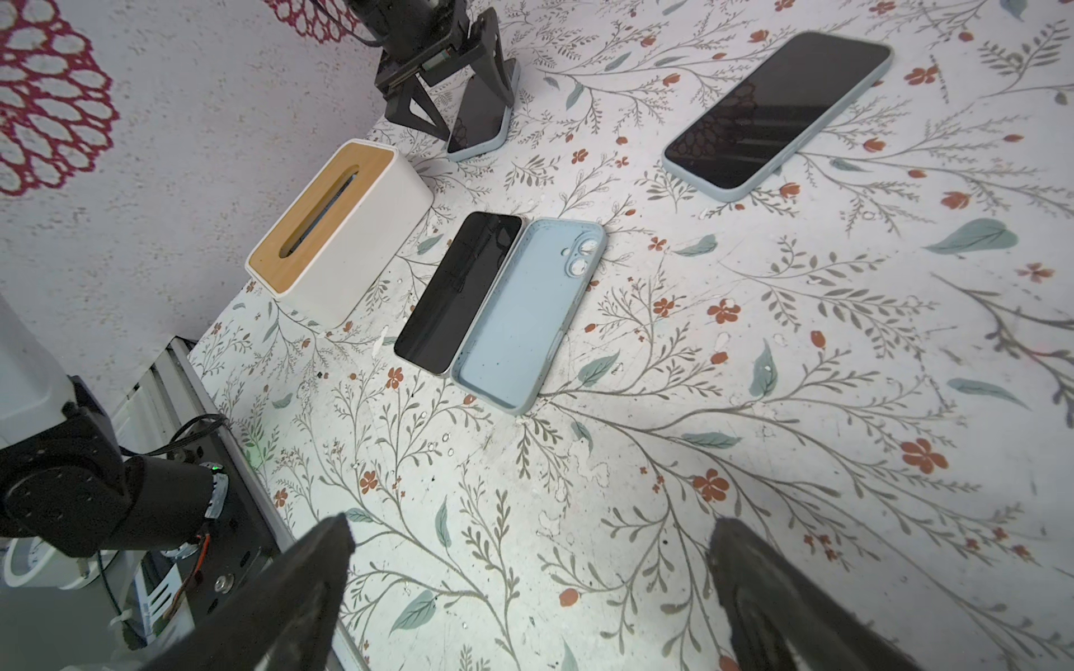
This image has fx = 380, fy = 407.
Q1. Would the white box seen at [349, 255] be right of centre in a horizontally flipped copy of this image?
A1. yes

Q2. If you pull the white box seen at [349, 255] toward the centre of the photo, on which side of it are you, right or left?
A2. right

